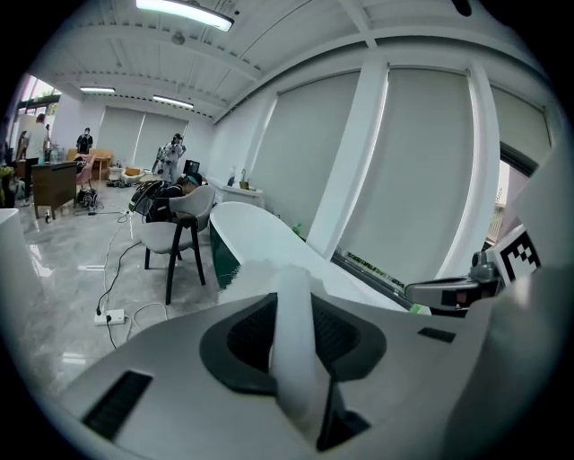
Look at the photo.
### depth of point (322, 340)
7.4 centimetres

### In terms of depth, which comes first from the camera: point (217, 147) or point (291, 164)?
point (291, 164)

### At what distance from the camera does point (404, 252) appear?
74.3 centimetres

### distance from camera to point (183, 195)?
116.4 centimetres

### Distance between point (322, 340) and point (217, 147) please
434.8 centimetres

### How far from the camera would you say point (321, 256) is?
102.7 centimetres

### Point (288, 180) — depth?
148.8 centimetres

